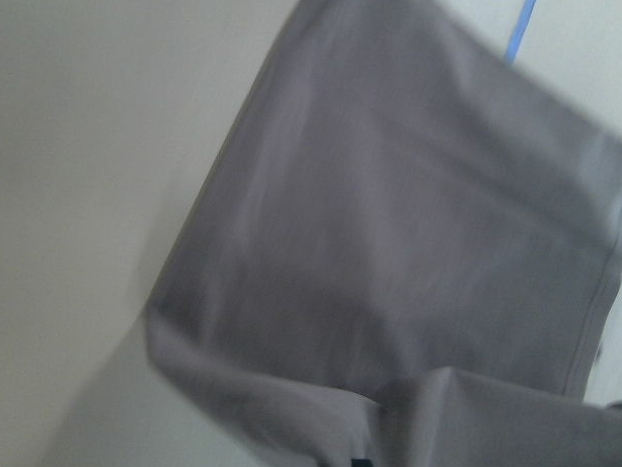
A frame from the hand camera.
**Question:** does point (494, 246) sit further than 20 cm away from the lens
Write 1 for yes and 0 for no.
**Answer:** 1

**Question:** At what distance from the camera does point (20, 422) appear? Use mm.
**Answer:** 267 mm

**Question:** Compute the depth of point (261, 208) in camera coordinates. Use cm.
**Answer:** 30.7 cm

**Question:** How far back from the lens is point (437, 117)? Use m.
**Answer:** 0.348 m

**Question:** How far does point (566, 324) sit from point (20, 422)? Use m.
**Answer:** 0.393 m

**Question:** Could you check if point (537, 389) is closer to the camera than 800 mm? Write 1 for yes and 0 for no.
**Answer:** 1

